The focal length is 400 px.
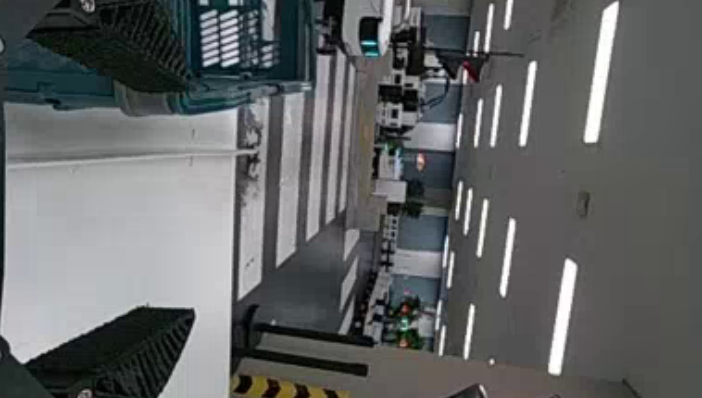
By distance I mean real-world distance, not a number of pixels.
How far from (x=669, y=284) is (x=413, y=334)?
8188 millimetres

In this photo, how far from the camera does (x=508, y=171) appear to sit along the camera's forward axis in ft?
23.090

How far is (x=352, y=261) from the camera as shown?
8300 millimetres

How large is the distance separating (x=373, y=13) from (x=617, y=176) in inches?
97.06

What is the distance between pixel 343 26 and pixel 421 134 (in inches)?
360.46

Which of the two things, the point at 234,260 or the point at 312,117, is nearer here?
the point at 234,260

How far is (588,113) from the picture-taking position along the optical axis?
399.4cm

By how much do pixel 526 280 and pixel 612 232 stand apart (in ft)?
7.173

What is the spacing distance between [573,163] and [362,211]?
353.7 centimetres

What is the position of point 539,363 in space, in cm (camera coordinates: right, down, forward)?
(210.8, 184.5, 450.7)

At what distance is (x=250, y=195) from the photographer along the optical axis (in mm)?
2675

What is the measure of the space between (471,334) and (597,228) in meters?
5.389

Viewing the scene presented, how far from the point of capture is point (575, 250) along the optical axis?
394.9cm

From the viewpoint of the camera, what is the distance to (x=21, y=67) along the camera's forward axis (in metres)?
0.251

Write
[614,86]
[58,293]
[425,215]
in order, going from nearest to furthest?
[58,293] < [614,86] < [425,215]

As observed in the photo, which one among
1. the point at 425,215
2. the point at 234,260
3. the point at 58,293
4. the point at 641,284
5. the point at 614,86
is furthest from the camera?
the point at 425,215

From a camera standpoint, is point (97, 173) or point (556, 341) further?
point (556, 341)

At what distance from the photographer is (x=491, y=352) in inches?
261.65

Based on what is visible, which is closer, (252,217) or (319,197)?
(252,217)

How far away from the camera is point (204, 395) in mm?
634

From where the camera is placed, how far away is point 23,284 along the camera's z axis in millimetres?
312

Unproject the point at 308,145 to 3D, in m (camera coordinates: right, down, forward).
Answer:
(-0.419, -0.527, 3.934)

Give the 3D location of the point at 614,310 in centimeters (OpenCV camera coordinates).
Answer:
(203.7, 86.3, 313.7)
